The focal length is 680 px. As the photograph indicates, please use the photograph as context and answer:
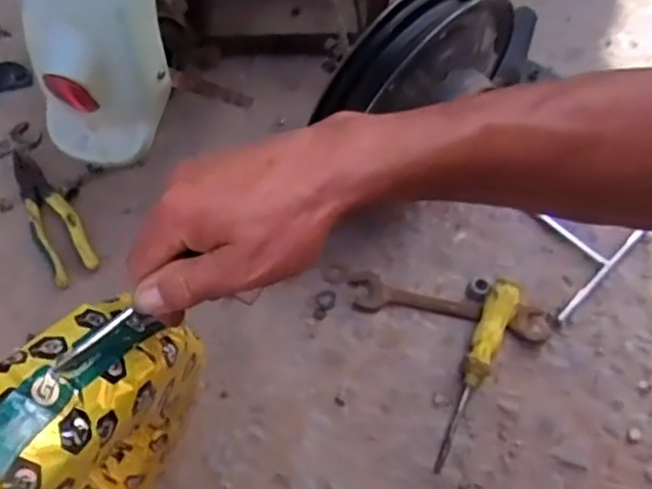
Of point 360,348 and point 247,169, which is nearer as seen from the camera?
point 247,169

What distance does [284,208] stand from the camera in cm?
33.7

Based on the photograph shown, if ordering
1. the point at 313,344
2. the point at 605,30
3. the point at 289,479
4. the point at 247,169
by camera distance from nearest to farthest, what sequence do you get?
the point at 247,169, the point at 289,479, the point at 313,344, the point at 605,30

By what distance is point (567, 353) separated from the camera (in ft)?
2.570

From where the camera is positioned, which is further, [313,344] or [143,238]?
[313,344]

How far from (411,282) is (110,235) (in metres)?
0.349

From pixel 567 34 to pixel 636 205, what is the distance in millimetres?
690

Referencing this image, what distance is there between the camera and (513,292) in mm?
771

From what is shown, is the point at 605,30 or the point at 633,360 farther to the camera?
the point at 605,30

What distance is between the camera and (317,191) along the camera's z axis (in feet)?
1.112

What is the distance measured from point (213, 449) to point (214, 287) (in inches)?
15.10

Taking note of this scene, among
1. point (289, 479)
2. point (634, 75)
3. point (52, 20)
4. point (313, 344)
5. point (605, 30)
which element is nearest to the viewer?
point (634, 75)

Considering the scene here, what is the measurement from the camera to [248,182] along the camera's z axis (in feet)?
1.102

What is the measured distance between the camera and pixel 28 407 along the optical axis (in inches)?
12.44

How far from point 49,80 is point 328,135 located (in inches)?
9.99

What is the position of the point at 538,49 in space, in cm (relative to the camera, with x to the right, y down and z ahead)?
(28.6, -27.1, 97.4)

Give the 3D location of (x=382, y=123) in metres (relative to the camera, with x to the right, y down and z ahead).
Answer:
(0.028, -0.063, 0.355)

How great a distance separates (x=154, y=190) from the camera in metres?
0.814

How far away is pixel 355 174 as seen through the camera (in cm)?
34.0

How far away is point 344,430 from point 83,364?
1.316 ft

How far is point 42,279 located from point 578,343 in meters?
0.580

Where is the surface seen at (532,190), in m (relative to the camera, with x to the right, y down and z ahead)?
(0.106, -0.030, 0.385)

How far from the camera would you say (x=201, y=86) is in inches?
23.19
